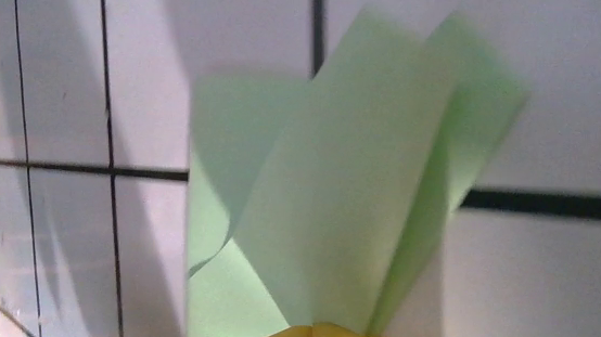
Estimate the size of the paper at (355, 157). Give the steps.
True size ≈ 6.2 cm
Edge pixels: (353, 330), (358, 17)
Apparent size = √((358 - 353)² + (330 - 17)²) = 313 px
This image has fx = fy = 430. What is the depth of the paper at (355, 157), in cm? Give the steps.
Depth = focal length · true size / apparent size = 430 · 6.2 / 313 = 8.5 cm
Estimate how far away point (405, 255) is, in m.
0.079
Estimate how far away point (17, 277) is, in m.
0.256
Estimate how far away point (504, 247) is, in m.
0.068
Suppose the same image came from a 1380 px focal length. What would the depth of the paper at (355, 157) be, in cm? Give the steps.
Depth = focal length · true size / apparent size = 1380 · 6.2 / 313 = 27.3 cm
